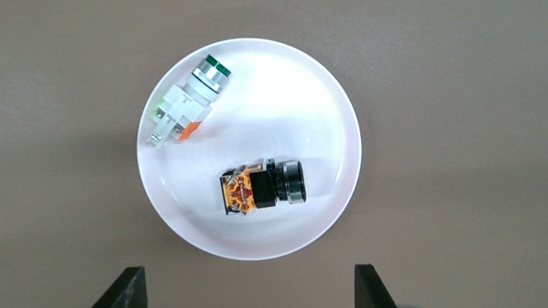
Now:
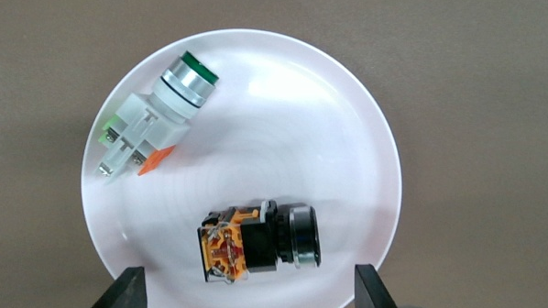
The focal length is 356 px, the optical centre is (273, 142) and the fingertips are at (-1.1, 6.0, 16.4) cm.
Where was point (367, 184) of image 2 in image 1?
[338, 145]
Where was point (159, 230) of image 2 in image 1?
[191, 184]
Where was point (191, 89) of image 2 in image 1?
[213, 80]
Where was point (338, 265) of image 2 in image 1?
[319, 204]
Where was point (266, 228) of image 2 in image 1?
[267, 175]
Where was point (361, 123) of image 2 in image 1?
[332, 101]
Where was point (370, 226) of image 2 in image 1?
[341, 174]
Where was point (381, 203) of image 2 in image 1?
[348, 157]
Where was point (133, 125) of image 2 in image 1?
[175, 105]
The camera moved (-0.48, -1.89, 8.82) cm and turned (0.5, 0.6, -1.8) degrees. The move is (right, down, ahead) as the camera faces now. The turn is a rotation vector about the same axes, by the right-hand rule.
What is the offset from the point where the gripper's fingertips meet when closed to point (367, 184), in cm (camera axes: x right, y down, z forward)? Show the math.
Same point in image 1: (338, 145)
Lens distortion: small
With the camera's turn undone = (338, 145) rotated by (-0.5, -0.6, 1.8) degrees = (334, 150)
Disparity in y = 150 - 184 = -34 px
Pixels from centre = 150 - 142 = 8 px
Depth = (focal length * move down - pixels from centre * move ahead) / disparity = (356 * (-1.89) - 8 * 8.82) / (-34) = (-672.84 - 70.56) / (-34) = -743.4 / (-34) = 21.9 cm
Right of the camera = (x - centre x) * depth / focal length = (367 - 273) * 21.9 / 356 = 5.8 cm
Down from the camera = (y - centre y) * depth / focal length = (184 - 142) * 21.9 / 356 = 2.6 cm
Offset = (right, down, depth) - fingertips = (5.8, 2.6, 21.9) - (-1.1, 6.0, 16.4) = (6.9, -3.4, 5.5) cm
If I closed now, would that point be between the fingertips? no
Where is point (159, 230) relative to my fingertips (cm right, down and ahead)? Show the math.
Same point in image 1: (191, 184)
Lens distortion: small
With the camera's turn undone = (191, 184) rotated by (-0.5, -0.6, 1.8) degrees = (186, 185)
Disparity in y = 185 - 230 = -45 px
Pixels from centre = 185 - 142 = 43 px
Depth = (focal length * move down - pixels from centre * move ahead) / disparity = (356 * (-1.89) - 43 * 8.82) / (-45) = (-672.84 - 379.26) / (-45) = -1052.1 / (-45) = 23.4 cm
Right of the camera = (x - centre x) * depth / focal length = (159 - 273) * 23.4 / 356 = -7.5 cm
Down from the camera = (y - centre y) * depth / focal length = (230 - 142) * 23.4 / 356 = 5.8 cm
Offset = (right, down, depth) - fingertips = (-7.5, 5.8, 23.4) - (-1.1, 6.0, 16.4) = (-6.4, -0.2, 7.0) cm
If I closed now, would that point be between the fingertips? no
